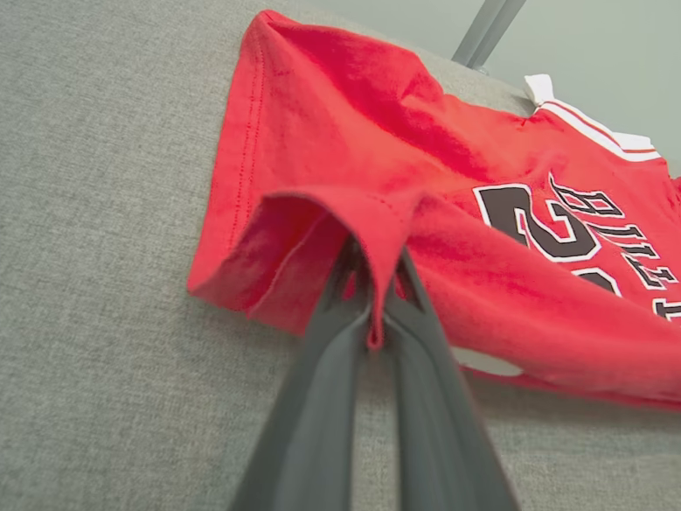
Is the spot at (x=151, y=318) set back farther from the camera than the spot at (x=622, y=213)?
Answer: no
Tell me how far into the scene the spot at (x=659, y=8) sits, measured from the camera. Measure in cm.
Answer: 59.3
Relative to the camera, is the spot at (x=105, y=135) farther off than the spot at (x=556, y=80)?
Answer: no
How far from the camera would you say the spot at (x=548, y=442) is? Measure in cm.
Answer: 17.5
